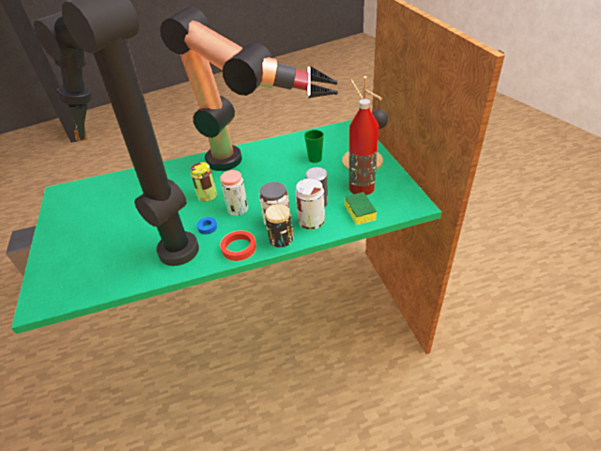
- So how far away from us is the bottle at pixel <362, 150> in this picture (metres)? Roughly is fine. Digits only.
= 1.3
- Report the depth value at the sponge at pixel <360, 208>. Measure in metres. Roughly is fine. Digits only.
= 1.3
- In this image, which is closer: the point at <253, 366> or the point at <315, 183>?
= point at <315, 183>
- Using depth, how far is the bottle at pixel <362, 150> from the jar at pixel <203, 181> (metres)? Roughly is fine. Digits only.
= 0.5
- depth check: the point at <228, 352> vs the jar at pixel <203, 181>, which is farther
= point at <228, 352>
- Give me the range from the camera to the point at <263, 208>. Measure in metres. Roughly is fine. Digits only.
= 1.3
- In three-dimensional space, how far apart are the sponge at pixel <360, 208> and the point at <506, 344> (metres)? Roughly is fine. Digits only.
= 1.1
